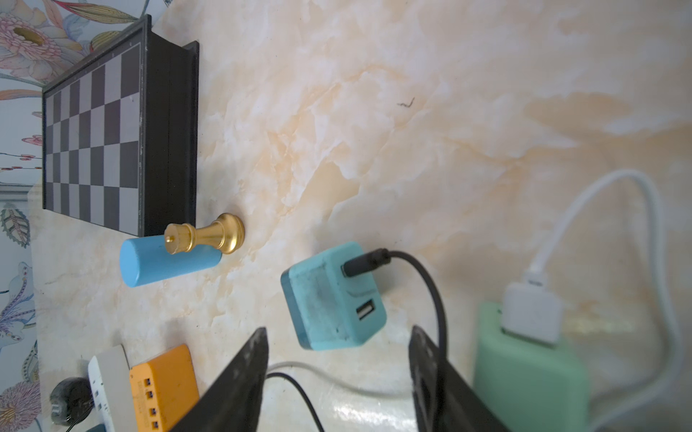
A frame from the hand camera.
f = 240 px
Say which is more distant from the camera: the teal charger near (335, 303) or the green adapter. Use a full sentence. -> When the teal charger near (335, 303) and the green adapter are compared by camera distance, the farther is the teal charger.
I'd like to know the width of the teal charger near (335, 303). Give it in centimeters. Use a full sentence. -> The width across the teal charger near (335, 303) works out to 4.4 cm.
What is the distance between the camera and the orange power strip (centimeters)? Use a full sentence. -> Measured from the camera, the orange power strip is 20.1 cm away.
